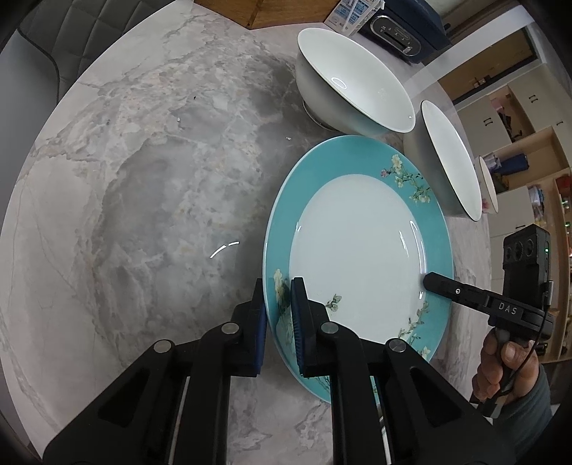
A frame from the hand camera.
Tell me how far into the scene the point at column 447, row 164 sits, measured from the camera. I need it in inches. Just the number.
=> 10.0
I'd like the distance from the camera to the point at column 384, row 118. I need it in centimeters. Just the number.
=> 16.2
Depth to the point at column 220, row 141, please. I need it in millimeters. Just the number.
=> 143
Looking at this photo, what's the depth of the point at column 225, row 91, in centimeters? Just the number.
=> 15.2
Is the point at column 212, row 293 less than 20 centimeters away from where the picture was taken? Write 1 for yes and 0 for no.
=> 1
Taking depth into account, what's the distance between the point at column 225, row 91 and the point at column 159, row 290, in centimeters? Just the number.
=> 15.4
